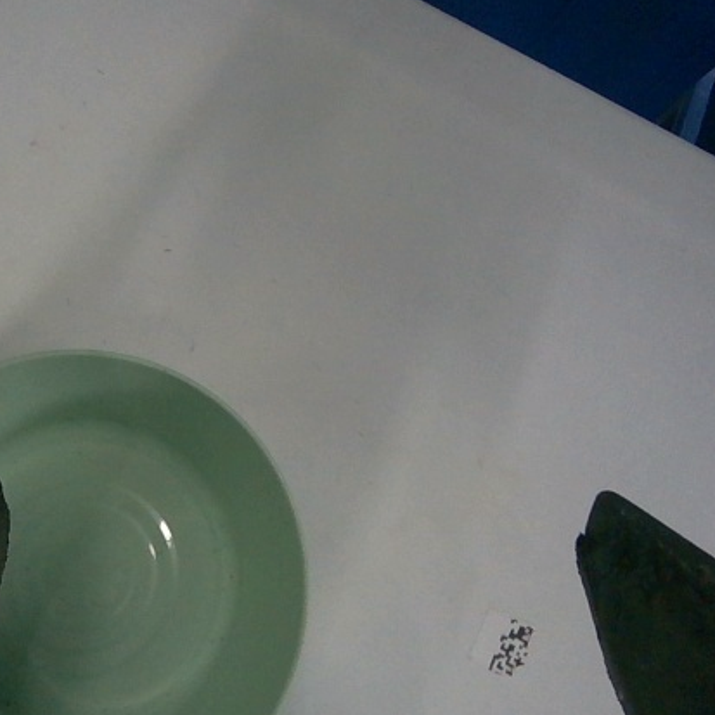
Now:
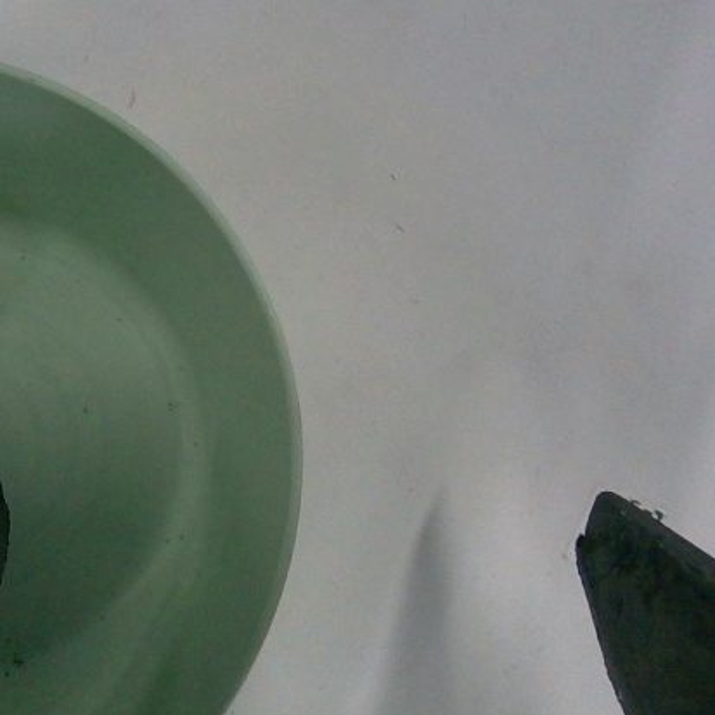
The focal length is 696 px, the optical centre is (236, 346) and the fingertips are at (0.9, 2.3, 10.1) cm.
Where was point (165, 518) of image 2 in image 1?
[210, 629]
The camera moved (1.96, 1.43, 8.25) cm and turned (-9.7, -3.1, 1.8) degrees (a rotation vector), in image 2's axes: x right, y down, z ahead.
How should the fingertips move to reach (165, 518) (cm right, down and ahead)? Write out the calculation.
Same point in image 1: (210, 629)
Lens distortion: small
Without the rotation = (210, 629) rotated by (9.7, 3.1, -1.8) degrees = (255, 499)
Disparity in x = 255 - 165 = 90 px
Pixels from centre = 255 - 236 = 19 px
Depth = (focal length × move right - pixels from centre × move ahead) / disparity = (696 × 1.96 - 19 × 8.25) / 90 = (1364.16 - 156.75) / 90 = 1207.41 / 90 = 13.4 cm
Right of the camera = (x - centre x) × depth / focal length = (165 - 236) × 13.4 / 696 = -1.4 cm
Down from the camera = (y - centre y) × depth / focal length = (518 - 346) × 13.4 / 696 = 3.3 cm
Offset = (right, down, depth) - fingertips = (-1.4, 3.3, 13.4) - (0.9, 2.3, 10.1) = (-2.3, 1.0, 3.3) cm
Between the fingers? no
